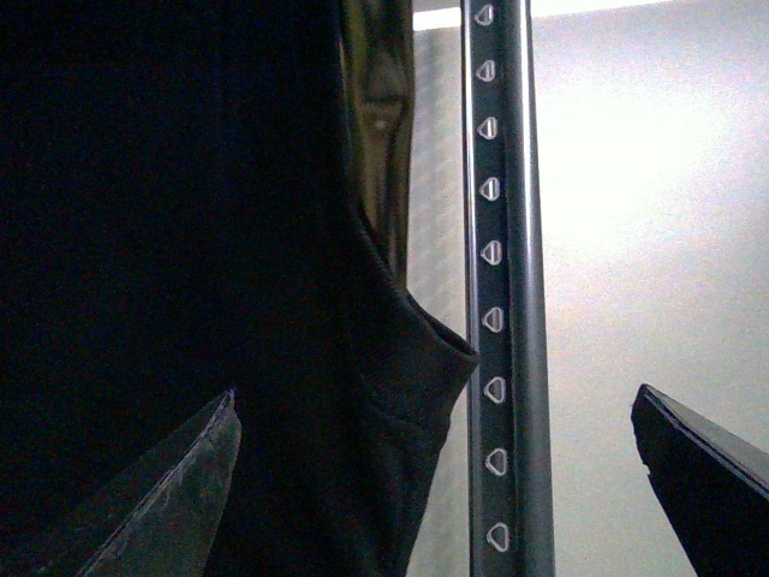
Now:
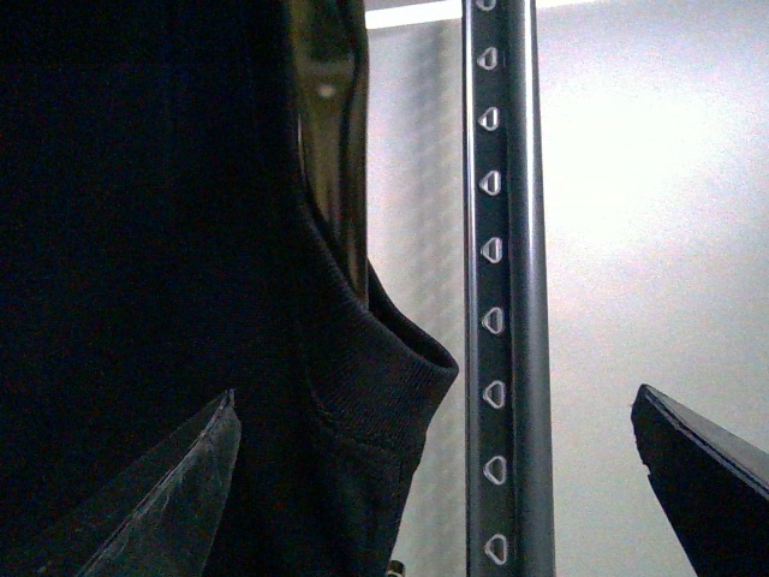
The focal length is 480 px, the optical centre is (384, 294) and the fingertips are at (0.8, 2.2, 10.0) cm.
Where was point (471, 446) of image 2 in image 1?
[473, 439]
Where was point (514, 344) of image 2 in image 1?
[514, 342]
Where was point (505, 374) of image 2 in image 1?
[505, 371]
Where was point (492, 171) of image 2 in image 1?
[490, 178]
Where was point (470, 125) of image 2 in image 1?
[470, 135]
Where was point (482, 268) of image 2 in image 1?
[482, 270]
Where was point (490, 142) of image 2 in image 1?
[489, 150]
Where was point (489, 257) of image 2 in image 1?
[489, 260]
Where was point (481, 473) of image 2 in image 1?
[483, 464]
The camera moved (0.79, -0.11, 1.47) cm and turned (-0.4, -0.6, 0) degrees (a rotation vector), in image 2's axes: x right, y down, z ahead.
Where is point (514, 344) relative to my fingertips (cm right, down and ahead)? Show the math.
In image 1: (514, 342)
Lens distortion: small
With the camera's turn undone = (514, 342) rotated by (0.4, 0.6, 0) degrees = (519, 339)
Disparity in x = 519 - 514 = 5 px, too small to triangulate
Depth ≈ 26.9 cm
Right of the camera = (x - centre x) * depth / focal length = (514 - 384) * 26.9 / 480 = 7.3 cm
Down from the camera = (y - centre y) * depth / focal length = (344 - 294) * 26.9 / 480 = 2.8 cm
Offset = (right, down, depth) - fingertips = (7.3, 2.8, 26.9) - (0.8, 2.2, 10.0) = (6.5, 0.6, 16.9) cm
Would closing now pinch that exact spot? no
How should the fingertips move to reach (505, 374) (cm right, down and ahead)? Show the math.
In image 1: (505, 371)
Lens distortion: small
With the camera's turn undone = (505, 371) rotated by (0.4, 0.6, 0) degrees = (510, 368)
Disparity in y = 368 - 374 = -6 px, too small to triangulate
Depth ≈ 25.8 cm
Right of the camera = (x - centre x) * depth / focal length = (505 - 384) * 25.8 / 480 = 6.5 cm
Down from the camera = (y - centre y) * depth / focal length = (374 - 294) * 25.8 / 480 = 4.3 cm
Offset = (right, down, depth) - fingertips = (6.5, 4.3, 25.8) - (0.8, 2.2, 10.0) = (5.7, 2.1, 15.8) cm
Would closing now pinch that exact spot? no
